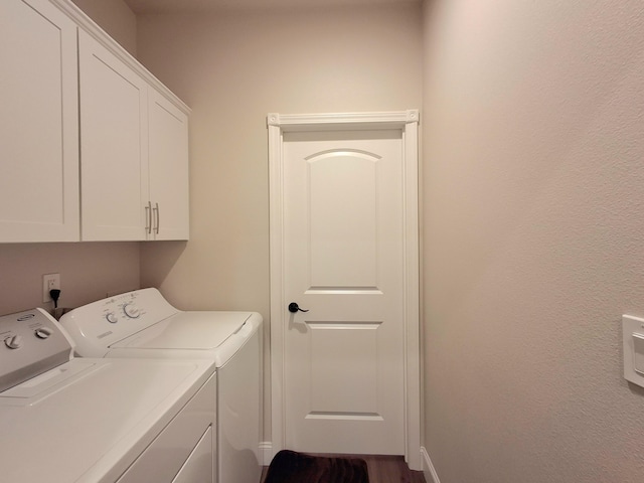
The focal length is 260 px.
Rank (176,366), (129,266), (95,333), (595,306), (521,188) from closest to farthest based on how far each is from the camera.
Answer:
1. (595,306)
2. (521,188)
3. (176,366)
4. (95,333)
5. (129,266)

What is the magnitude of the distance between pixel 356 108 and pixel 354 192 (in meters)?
0.54

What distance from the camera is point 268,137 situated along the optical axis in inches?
66.7

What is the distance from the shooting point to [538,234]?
27.5 inches

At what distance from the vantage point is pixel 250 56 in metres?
1.70

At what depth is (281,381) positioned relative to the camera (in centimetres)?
170

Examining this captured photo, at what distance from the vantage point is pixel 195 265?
1722mm

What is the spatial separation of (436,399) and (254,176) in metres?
1.75

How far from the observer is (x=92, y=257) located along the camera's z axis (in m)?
1.38

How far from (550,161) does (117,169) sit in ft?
5.13

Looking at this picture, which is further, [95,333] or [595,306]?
[95,333]

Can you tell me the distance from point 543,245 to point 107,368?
1458 millimetres

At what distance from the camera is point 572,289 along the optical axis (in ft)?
1.98

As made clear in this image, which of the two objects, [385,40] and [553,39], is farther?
[385,40]

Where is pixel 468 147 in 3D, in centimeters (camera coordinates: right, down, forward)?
(62, -40, 109)

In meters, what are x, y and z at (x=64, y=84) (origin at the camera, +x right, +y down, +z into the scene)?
(-0.90, -0.55, 0.90)

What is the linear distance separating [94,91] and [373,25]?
1597 millimetres

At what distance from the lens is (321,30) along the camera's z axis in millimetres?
1670

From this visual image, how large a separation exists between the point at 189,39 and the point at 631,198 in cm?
230

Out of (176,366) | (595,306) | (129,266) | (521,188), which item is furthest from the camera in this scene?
(129,266)

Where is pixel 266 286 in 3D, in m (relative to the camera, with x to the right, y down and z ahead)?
(-0.37, 0.30, 1.71)

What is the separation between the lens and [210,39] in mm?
1713

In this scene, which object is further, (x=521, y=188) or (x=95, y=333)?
(x=95, y=333)
